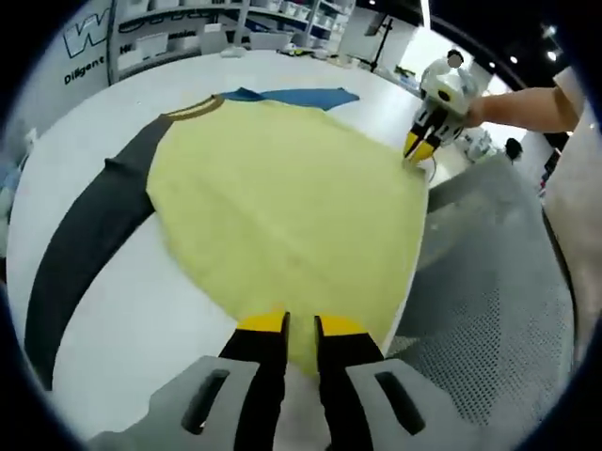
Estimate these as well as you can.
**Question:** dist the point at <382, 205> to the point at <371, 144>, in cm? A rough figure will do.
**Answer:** My estimate is 16cm.

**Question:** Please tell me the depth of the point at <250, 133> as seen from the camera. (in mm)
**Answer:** Roughly 261mm.

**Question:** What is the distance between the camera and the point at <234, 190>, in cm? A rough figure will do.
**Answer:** The depth is 19cm.

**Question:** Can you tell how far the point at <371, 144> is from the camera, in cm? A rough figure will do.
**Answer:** Roughly 33cm.

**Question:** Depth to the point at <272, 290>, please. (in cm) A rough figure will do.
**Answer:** Its depth is about 15cm.

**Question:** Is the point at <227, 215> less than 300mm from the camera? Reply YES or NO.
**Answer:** YES.

